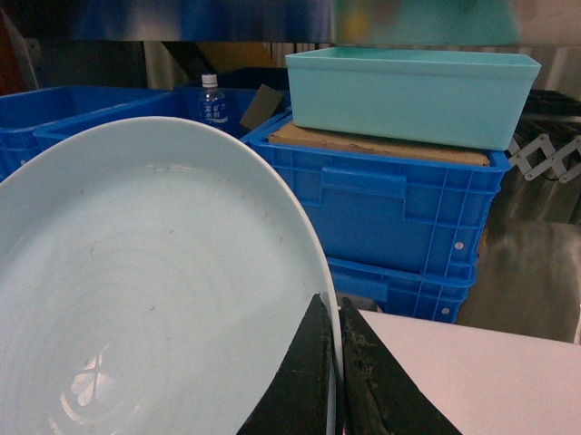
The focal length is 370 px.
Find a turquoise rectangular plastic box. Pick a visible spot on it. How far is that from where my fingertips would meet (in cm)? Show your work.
Where the fingertips would meet: pixel (327, 307), depth ≈ 10.1 cm
Turquoise rectangular plastic box: pixel (458, 99), depth ≈ 44.4 cm
Forward = object depth - fingertip depth = 44.4 - 10.1 = 34.3 cm
Right of the fingertips ≈ 19.2 cm
Down from the fingertips ≈ -17.8 cm
Total distance = sqrt(forward^2 + right^2 + down^2) = sqrt(34.3^2 + 19.2^2 + (-17.8)^2) = 43.2 cm
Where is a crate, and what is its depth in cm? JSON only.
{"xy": [408, 215], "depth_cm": 45.9}
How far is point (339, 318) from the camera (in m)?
0.086
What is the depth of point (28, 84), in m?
0.881
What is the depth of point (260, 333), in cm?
11.0
